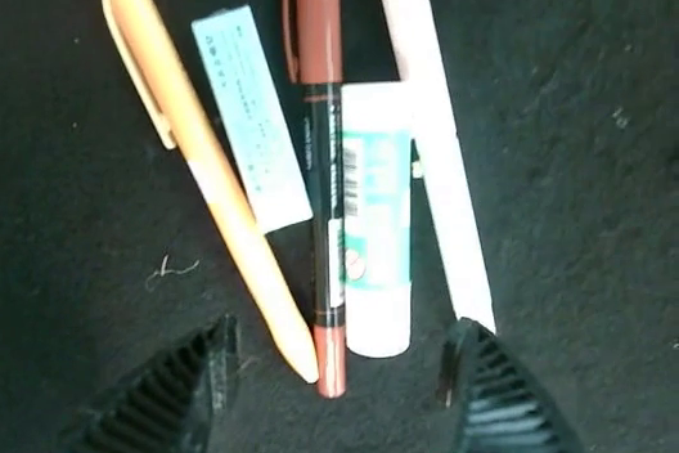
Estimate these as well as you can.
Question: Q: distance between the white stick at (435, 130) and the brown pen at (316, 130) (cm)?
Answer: approximately 3.9 centimeters

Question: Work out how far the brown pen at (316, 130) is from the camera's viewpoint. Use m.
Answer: approximately 0.173 meters

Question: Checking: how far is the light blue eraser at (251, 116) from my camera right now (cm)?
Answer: approximately 17.5 centimeters

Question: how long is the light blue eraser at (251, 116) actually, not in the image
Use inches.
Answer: approximately 2.6 inches

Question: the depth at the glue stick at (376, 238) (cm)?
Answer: approximately 17.6 centimeters

